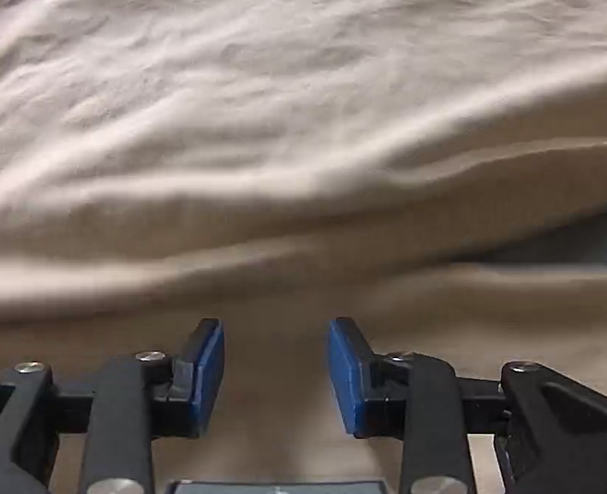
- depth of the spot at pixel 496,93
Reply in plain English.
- 200 mm, roughly.
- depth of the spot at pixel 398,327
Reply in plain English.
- 182 mm, roughly.
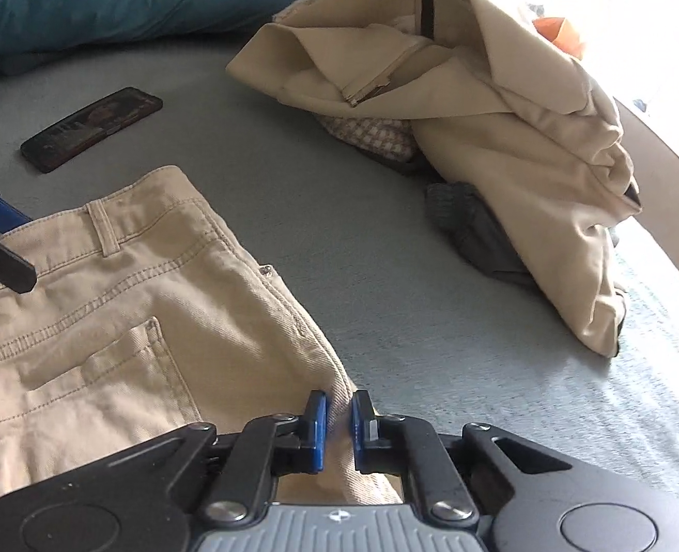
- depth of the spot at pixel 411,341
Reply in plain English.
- 259 mm, roughly.
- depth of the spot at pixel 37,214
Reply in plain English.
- 244 mm, roughly.
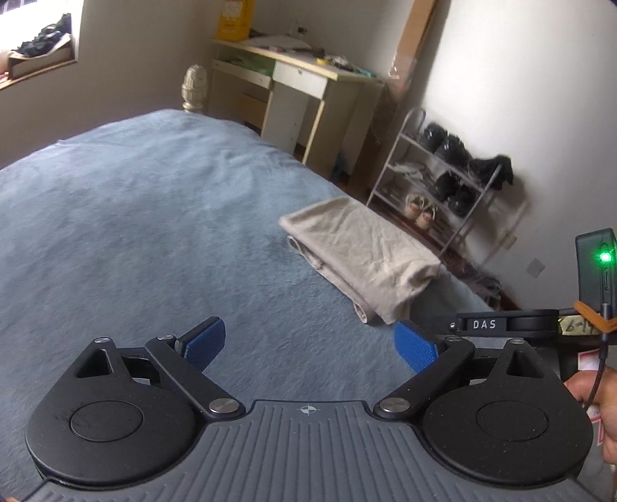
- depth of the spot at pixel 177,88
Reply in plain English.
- 1133 mm, roughly.
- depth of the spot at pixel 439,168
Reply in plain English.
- 1202 mm, roughly.
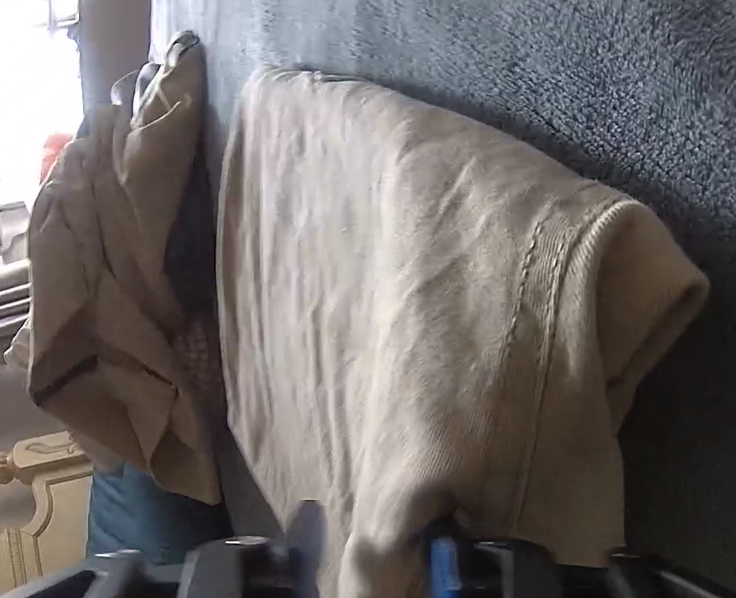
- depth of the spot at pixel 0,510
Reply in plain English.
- 1385 mm, roughly.
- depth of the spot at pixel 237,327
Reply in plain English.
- 333 mm, roughly.
